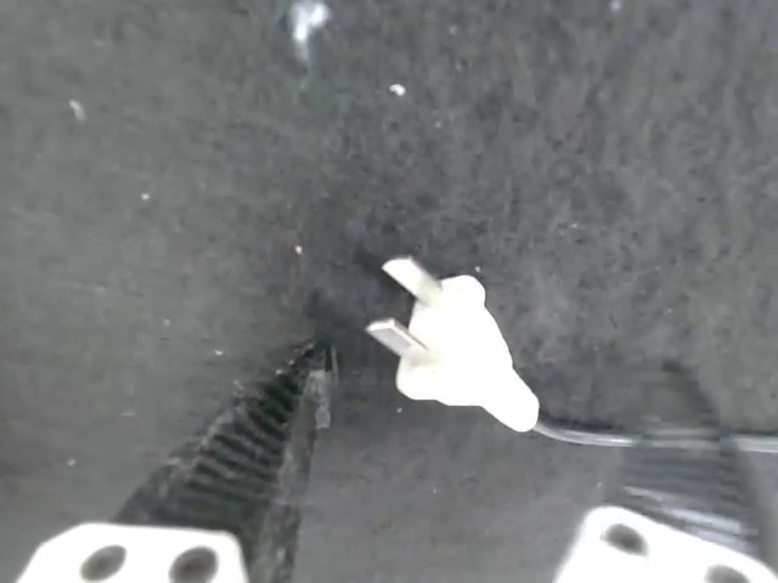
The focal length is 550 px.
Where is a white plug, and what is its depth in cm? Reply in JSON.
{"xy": [452, 351], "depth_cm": 10.6}
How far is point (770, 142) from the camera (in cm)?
10.9
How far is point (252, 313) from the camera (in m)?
0.11
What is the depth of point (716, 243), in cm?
12.1
